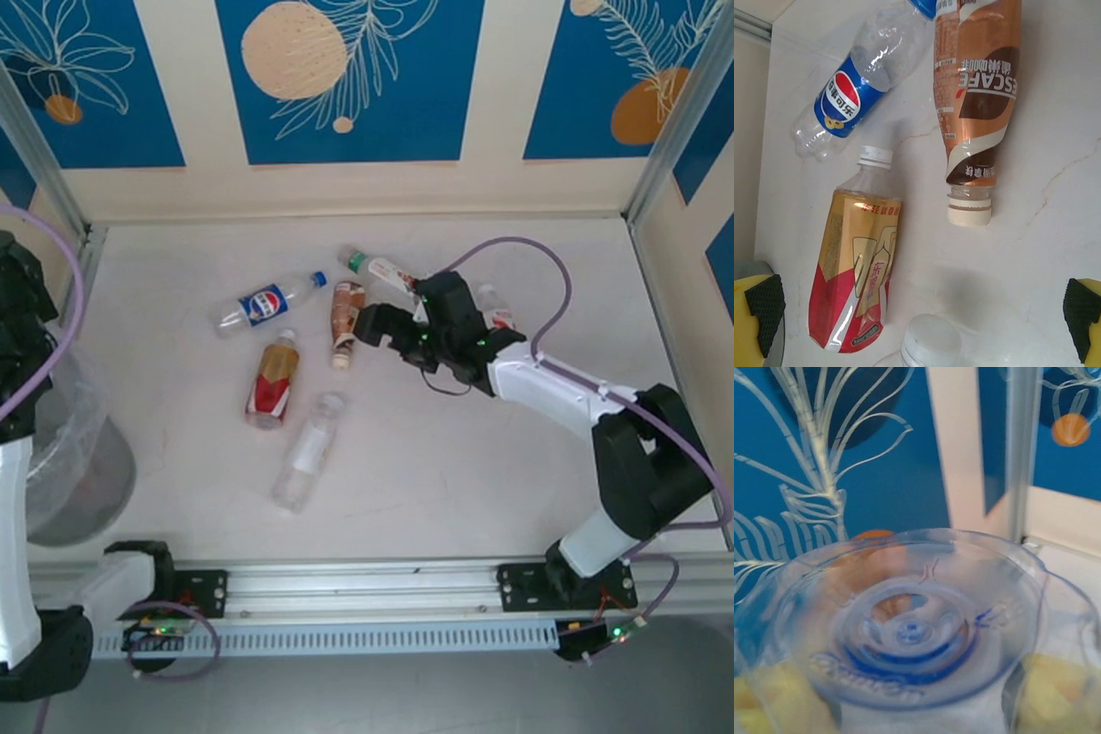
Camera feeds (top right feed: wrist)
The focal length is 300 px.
**Does the camera see point (x=925, y=66) from a shorter distance than the gold-red bottle seen at (x=856, y=279)? Reply YES or NO.**
NO.

**Which is nearest the camera out of point (x=922, y=221) and point (x=1024, y=231)?**
Point (x=1024, y=231).

**Work out how far point (x=841, y=285) is from the camera's viewpoint. [cm]**
25.3 centimetres.

**What's the z-distance of the brown bottle seen at (x=975, y=99) from the camera in cm?**
19.1 centimetres.

**How much distance lies between point (x=841, y=285) and the brown bottle seen at (x=975, y=99), point to point in cm?**
18.3 centimetres.

**From this vantage point, how far off is point (x=1087, y=197) in cm?**
18.5 centimetres.

